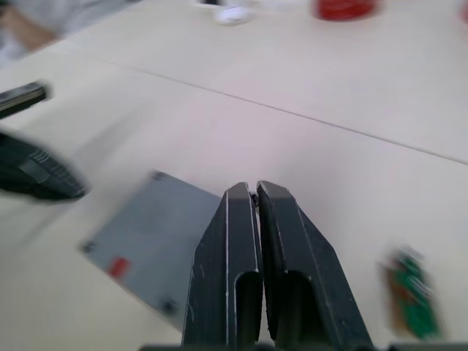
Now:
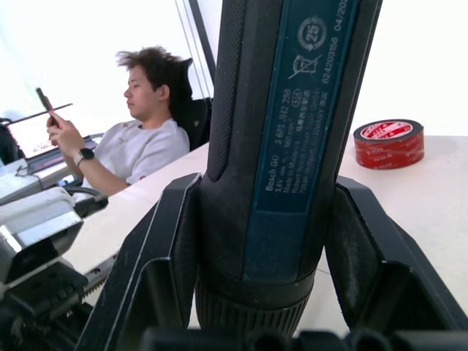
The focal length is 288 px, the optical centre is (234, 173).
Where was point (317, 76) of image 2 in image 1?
moved
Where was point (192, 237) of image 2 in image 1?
on the gripper
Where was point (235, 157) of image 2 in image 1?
moved
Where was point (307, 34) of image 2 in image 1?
out of view
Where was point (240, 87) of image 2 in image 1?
moved
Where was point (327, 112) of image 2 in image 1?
moved
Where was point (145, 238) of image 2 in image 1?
on the gripper
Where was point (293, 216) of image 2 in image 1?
moved
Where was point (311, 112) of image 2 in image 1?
moved
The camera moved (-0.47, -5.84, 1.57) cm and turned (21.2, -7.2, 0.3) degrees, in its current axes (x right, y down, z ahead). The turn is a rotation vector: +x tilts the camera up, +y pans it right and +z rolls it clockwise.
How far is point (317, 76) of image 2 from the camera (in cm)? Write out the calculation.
In image 1: it moved, so can't triangulate
Depth ~ 6.0 cm
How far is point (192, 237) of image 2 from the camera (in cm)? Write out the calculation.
In image 1: it moves with the camera, so can't triangulate
Depth ~ 7.5 cm
